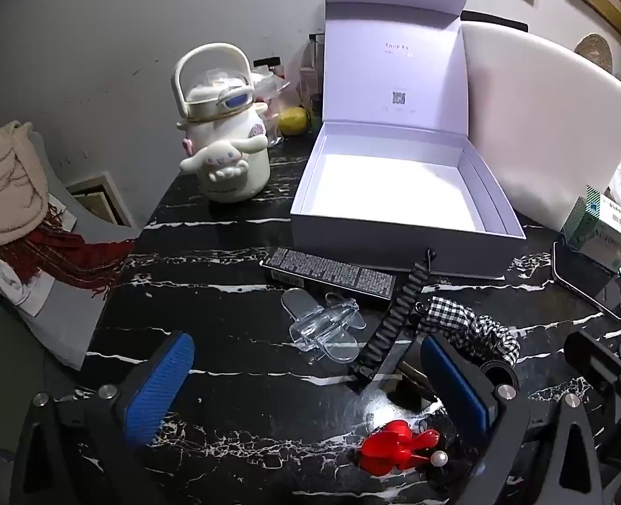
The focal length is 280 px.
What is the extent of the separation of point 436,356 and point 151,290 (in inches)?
10.65

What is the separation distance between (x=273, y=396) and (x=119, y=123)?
80.8 cm

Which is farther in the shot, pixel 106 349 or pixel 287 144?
pixel 287 144

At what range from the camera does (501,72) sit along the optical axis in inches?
9.60

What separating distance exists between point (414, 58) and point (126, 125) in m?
0.733

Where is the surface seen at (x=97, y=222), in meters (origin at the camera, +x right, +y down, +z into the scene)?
(-0.690, -0.097, 0.692)

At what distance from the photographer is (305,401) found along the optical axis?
0.591 ft

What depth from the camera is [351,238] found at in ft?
0.783

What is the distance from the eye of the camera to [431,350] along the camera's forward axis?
9.8 centimetres

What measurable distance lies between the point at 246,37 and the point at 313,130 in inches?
11.65

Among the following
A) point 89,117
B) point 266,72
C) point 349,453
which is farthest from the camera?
point 89,117

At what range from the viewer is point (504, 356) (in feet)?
0.530

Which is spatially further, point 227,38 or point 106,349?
point 227,38

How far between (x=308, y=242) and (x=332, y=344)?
94mm

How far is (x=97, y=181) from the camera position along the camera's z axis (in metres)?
0.705

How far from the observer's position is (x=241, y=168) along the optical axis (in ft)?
0.934

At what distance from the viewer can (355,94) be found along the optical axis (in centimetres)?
35.5

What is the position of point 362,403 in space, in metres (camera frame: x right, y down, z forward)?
(0.038, 0.109, 0.176)

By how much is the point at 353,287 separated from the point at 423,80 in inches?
13.05

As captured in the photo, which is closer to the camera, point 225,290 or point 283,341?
point 283,341

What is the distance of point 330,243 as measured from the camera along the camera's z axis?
0.247 metres

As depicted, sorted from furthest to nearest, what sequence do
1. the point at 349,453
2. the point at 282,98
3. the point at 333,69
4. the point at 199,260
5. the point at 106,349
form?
the point at 282,98
the point at 333,69
the point at 199,260
the point at 106,349
the point at 349,453

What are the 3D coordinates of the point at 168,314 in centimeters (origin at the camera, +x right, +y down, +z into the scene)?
(-13.6, 6.0, 23.5)
